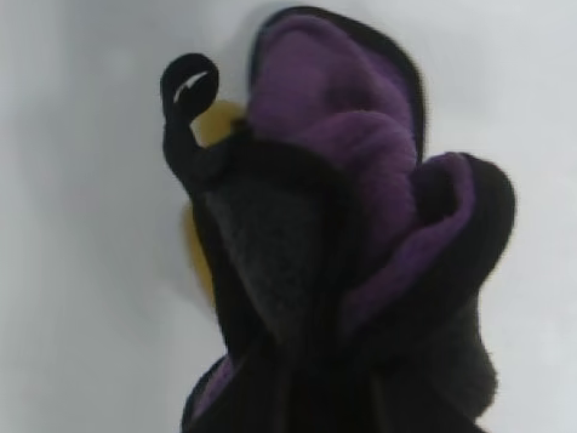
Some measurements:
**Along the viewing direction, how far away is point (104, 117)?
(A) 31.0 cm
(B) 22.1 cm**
B

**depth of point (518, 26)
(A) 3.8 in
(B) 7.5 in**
B

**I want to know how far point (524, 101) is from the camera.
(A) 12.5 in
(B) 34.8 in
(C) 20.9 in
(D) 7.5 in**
D

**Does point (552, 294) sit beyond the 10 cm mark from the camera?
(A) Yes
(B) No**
A

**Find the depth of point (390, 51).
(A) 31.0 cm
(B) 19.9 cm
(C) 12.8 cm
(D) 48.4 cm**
B

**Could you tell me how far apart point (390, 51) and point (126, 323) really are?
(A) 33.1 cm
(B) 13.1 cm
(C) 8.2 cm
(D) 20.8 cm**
B

